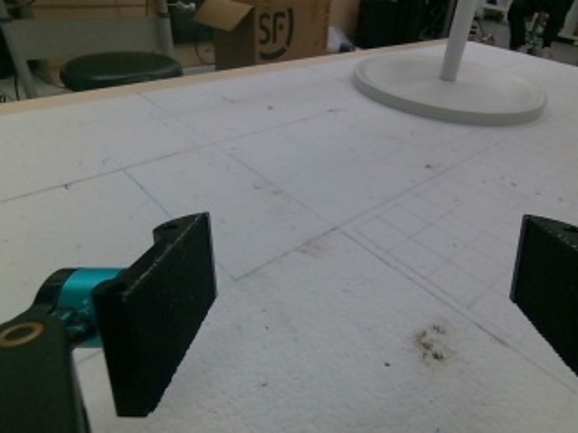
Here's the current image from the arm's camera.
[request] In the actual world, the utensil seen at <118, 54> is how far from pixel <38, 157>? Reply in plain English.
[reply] I can't see the utensil here.
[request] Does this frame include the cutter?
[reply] Nope.
